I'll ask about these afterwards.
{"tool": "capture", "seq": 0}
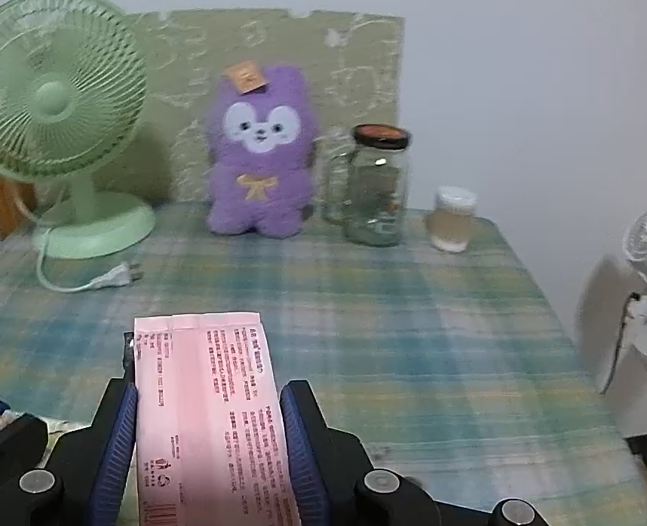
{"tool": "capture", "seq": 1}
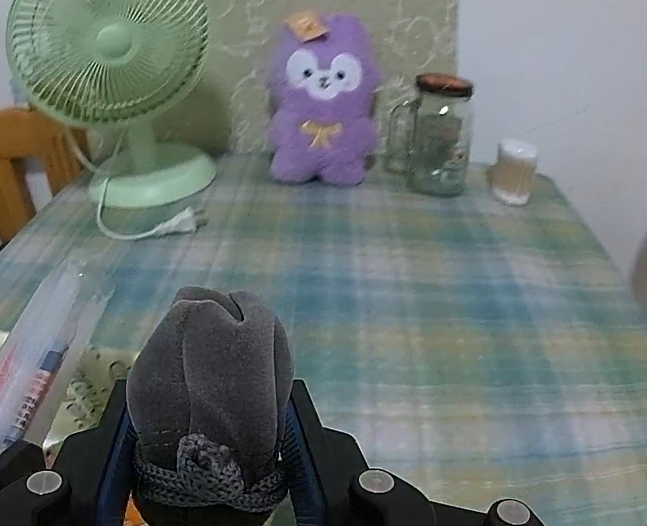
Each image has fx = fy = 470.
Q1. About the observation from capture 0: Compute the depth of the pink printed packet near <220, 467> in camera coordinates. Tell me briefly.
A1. About 0.104 meters from the camera.

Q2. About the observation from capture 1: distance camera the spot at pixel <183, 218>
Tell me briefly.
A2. The depth is 0.474 meters.

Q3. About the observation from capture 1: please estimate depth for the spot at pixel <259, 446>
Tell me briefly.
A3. Approximately 0.088 meters.

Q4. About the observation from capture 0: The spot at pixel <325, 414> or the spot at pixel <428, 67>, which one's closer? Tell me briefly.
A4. The spot at pixel <325, 414>, it seems.

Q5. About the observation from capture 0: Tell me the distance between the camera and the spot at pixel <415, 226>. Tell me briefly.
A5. 0.658 meters from the camera.

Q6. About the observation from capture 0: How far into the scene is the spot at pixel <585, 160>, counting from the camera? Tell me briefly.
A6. Somewhere near 0.678 meters.

